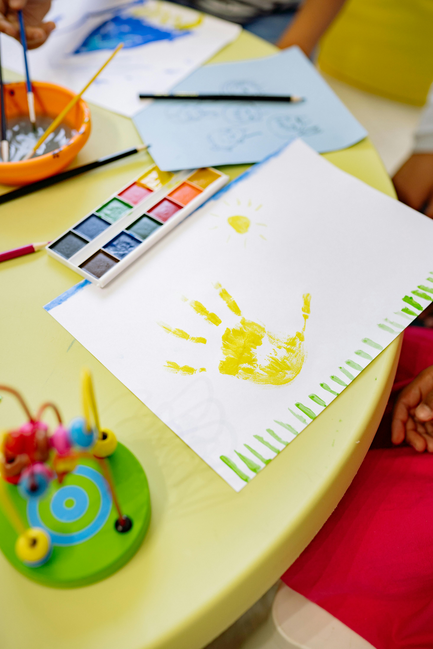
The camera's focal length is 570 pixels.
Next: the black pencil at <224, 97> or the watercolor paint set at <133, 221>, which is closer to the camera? the watercolor paint set
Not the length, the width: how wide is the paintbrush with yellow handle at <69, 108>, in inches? 0.2 inches
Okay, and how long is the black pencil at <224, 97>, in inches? 7.2 inches
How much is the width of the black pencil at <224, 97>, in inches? 0.2 inches
